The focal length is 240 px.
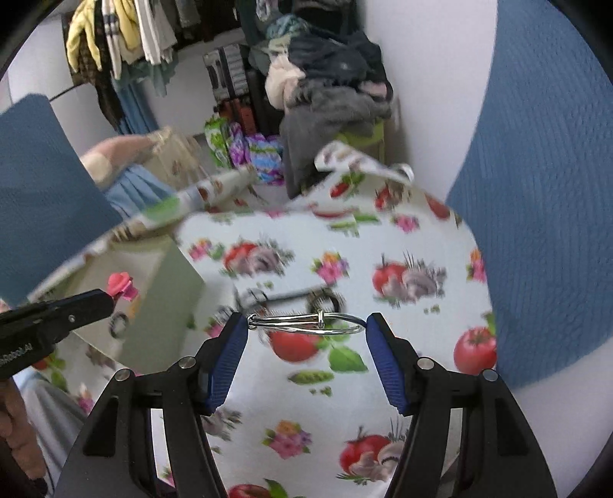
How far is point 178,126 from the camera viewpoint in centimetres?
192.9

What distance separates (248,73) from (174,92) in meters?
1.123

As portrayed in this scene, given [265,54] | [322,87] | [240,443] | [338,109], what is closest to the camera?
[240,443]

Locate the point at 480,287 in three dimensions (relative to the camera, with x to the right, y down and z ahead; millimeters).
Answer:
(236, 43, 251)

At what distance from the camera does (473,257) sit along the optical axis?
27.3cm

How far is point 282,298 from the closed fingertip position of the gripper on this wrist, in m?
0.198

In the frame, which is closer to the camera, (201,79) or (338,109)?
(338,109)

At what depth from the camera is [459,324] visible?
254 millimetres

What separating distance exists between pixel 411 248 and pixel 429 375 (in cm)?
32.4

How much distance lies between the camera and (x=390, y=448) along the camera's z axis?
190 millimetres

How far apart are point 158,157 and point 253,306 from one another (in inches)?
25.38

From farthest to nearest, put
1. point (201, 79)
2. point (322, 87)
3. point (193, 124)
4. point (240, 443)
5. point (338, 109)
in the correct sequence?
point (193, 124)
point (201, 79)
point (322, 87)
point (338, 109)
point (240, 443)

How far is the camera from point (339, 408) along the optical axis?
0.226 meters

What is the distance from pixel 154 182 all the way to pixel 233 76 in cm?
111.9

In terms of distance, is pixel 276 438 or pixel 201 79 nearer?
pixel 276 438

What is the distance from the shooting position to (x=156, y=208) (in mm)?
428

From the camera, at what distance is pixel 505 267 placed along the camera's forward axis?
223 mm

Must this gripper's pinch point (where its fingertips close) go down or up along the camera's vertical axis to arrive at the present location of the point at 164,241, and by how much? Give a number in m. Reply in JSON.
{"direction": "up", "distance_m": 0.055}

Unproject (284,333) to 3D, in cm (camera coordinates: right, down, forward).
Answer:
(-2.6, 10.0, 29.4)

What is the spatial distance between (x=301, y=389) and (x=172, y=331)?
0.186m

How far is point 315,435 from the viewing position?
0.210m

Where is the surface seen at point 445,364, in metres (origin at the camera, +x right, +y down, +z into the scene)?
(0.176, 0.136, 0.233)

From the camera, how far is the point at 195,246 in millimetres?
418

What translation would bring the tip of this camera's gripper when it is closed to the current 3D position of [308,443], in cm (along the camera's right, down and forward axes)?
(0.4, 17.6, 7.6)

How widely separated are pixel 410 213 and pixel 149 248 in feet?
1.478

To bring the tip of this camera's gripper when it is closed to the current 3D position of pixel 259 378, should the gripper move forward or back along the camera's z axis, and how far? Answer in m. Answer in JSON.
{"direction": "forward", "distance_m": 0.127}
